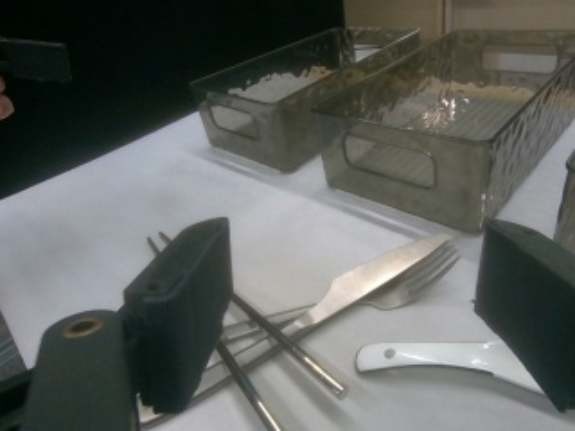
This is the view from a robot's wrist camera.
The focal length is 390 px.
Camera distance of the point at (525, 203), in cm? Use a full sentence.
Along the camera's viewing axis, the point at (525, 203) is 28.9 centimetres out.
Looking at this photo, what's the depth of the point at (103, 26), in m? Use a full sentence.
In this image, the depth of the point at (103, 26) is roughly 0.939 metres.
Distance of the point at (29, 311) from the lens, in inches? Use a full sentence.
Along the camera's viewing axis, the point at (29, 311) is 12.5 inches out.
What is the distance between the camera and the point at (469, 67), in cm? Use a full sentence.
The distance between the lens and the point at (469, 67) is 45.6 centimetres.
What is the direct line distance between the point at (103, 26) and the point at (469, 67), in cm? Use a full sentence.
Going straight from the point at (103, 26) to the point at (469, 67) covers 84.7 centimetres.
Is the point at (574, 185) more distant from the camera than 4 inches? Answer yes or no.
yes
